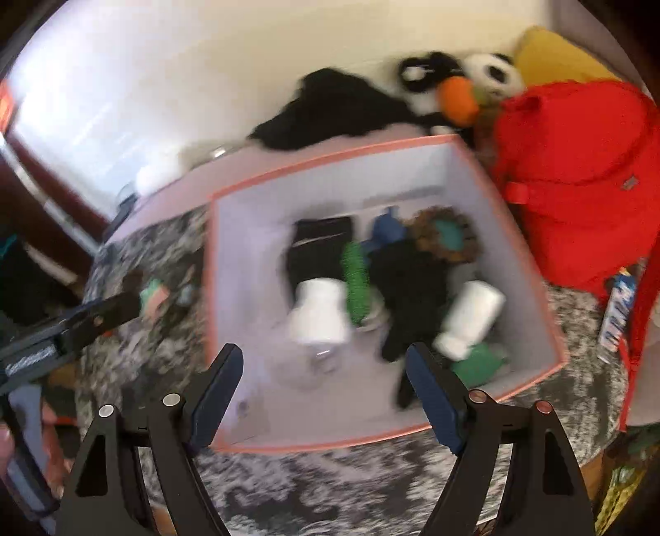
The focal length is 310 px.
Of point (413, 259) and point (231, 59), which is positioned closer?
point (413, 259)

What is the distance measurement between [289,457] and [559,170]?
0.515 m

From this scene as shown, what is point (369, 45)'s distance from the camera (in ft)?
1.508

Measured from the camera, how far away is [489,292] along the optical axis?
0.971ft

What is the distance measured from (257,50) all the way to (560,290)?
695mm

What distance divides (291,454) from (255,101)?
2.245 feet

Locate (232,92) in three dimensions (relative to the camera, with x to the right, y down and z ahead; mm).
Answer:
(-224, -433, 533)

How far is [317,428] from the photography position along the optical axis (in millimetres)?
340

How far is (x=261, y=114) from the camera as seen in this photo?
0.598 m

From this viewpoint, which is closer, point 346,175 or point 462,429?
point 462,429

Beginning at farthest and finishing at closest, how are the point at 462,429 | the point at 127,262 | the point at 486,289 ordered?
the point at 127,262 > the point at 486,289 > the point at 462,429

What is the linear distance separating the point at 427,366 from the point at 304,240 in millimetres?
355

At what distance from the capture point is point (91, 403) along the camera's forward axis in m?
0.409

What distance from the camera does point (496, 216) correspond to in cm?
30.7

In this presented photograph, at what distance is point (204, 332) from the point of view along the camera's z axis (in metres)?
0.423

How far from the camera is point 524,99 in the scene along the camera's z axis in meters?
0.293

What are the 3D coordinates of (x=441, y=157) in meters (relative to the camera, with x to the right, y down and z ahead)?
(0.149, -0.181, 0.368)

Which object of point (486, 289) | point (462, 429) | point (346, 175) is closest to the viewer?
point (462, 429)

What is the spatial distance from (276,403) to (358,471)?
13.7cm

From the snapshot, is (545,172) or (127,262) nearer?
(545,172)

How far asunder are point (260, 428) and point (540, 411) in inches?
14.07

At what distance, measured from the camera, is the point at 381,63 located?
1.638 ft

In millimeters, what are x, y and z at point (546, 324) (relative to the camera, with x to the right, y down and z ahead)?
(220, 38, 250)
